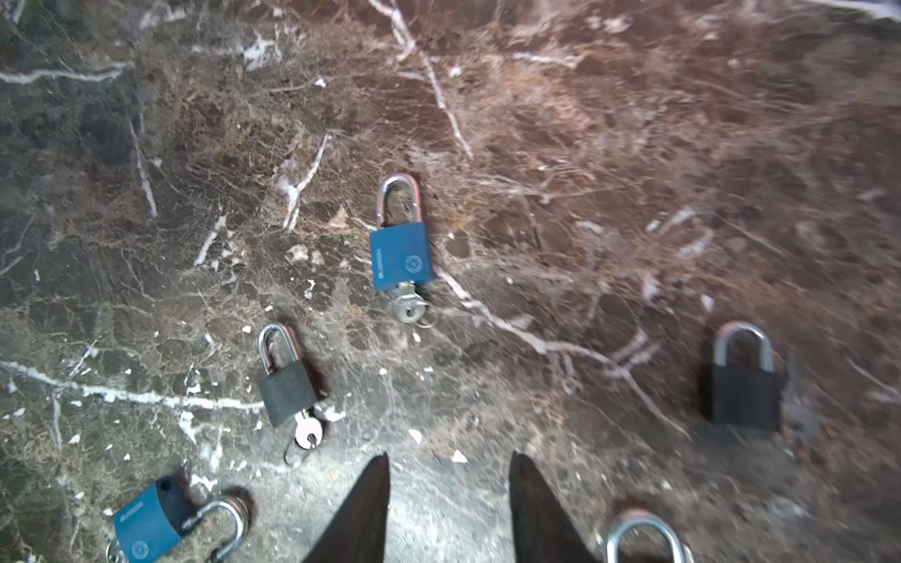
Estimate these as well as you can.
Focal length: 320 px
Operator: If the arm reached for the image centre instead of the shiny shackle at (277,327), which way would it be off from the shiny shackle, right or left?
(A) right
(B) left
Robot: A
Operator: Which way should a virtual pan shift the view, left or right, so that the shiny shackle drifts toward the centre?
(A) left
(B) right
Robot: A
